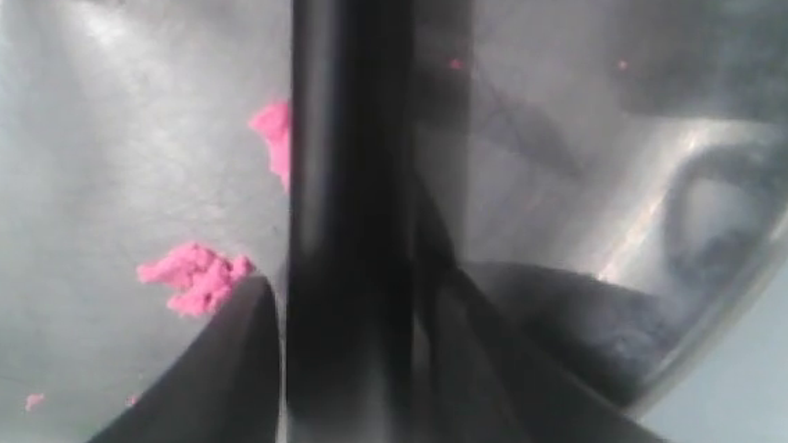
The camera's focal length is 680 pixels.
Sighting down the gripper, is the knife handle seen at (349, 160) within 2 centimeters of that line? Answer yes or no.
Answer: No
